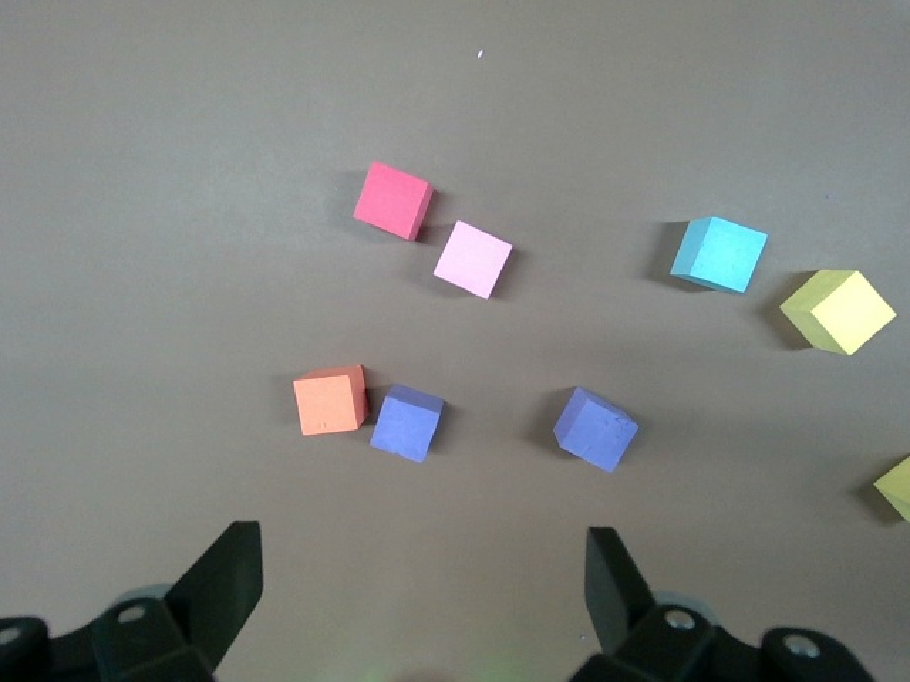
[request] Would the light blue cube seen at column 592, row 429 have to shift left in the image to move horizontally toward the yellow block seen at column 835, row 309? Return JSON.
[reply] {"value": "no"}
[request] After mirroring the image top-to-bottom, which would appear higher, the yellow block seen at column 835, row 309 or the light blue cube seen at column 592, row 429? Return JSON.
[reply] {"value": "the light blue cube"}
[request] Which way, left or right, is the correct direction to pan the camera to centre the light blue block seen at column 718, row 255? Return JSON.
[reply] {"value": "right"}
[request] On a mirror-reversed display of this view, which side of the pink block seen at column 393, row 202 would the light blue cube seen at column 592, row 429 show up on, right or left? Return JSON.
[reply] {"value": "left"}
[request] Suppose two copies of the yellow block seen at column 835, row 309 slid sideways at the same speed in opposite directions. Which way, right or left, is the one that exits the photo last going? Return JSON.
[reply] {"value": "left"}
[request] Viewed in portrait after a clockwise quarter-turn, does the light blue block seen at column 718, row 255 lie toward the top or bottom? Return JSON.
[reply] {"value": "bottom"}
